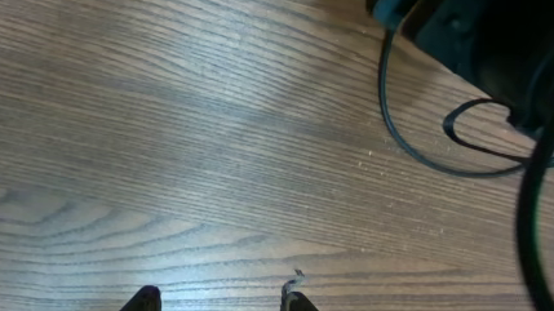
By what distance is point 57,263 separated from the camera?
280 millimetres

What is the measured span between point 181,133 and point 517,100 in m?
0.189

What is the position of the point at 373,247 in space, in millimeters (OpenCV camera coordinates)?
(76, 74, 346)

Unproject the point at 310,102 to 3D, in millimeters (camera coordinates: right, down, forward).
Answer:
(22, -37, 299)

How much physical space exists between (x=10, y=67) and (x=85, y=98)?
0.156 ft

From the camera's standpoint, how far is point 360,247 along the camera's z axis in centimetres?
34.3

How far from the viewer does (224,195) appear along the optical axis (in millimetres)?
300

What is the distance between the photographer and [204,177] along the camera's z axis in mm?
293

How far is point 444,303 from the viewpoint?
38.2 cm

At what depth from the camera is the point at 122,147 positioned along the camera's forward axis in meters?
0.272

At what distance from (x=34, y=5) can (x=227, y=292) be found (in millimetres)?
240

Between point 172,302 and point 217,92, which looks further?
point 172,302

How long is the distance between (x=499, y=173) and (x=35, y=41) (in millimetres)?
355

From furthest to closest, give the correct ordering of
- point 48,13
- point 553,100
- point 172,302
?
point 172,302, point 48,13, point 553,100

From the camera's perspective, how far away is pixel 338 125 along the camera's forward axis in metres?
0.310

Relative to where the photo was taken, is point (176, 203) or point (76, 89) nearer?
point (76, 89)

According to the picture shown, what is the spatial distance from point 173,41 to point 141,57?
0.023 metres

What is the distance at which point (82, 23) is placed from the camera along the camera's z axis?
0.807 ft

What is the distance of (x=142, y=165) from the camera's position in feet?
0.916

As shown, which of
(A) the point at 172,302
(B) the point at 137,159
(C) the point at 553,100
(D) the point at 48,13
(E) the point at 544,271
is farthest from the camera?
(E) the point at 544,271

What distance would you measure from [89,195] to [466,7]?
0.796ft

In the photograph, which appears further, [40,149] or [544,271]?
[544,271]

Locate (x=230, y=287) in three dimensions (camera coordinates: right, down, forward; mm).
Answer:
(-37, 102, 322)
